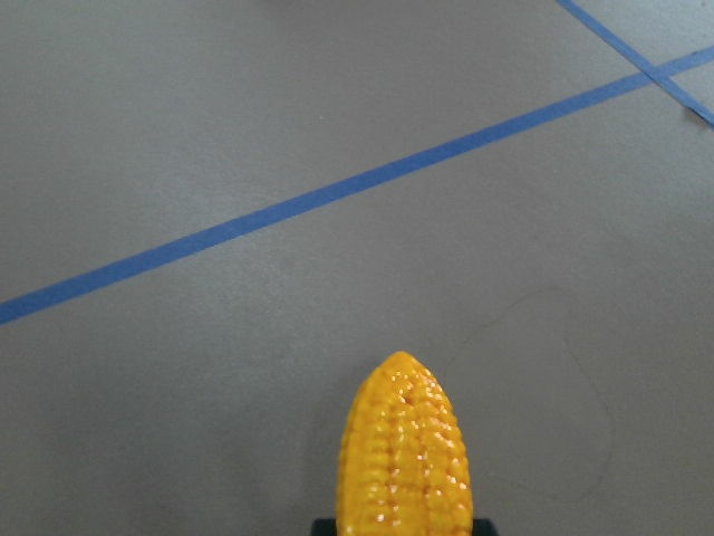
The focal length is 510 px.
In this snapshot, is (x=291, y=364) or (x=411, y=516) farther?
(x=291, y=364)

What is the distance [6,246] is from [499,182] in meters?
0.227

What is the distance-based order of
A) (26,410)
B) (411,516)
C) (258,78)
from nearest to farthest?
(411,516)
(26,410)
(258,78)

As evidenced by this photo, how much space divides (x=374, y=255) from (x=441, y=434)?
9.9 centimetres

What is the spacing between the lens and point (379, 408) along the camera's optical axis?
6.00 inches

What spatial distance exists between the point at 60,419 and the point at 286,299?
0.302ft

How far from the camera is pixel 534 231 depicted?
0.238m

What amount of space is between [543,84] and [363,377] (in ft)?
0.675

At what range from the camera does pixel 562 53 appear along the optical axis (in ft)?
1.022

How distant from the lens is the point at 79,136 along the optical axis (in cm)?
25.8

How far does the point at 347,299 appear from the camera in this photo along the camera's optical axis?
0.215 m

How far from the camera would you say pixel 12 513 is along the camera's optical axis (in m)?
0.168

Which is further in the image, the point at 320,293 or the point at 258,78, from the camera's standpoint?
the point at 258,78

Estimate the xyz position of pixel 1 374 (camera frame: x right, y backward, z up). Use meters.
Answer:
(-0.133, -0.192, -0.041)

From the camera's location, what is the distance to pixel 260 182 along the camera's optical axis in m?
0.247

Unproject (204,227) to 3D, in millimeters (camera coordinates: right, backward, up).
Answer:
(-69, -232, 18)

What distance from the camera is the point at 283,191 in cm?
24.5

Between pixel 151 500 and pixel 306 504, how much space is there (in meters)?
0.052

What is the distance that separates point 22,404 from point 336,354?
0.116 metres

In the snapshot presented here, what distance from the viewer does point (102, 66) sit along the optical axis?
28.7 cm

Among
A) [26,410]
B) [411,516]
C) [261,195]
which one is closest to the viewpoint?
[411,516]

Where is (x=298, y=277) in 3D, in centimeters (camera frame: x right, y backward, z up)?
(-2.5, -22.0, -0.5)
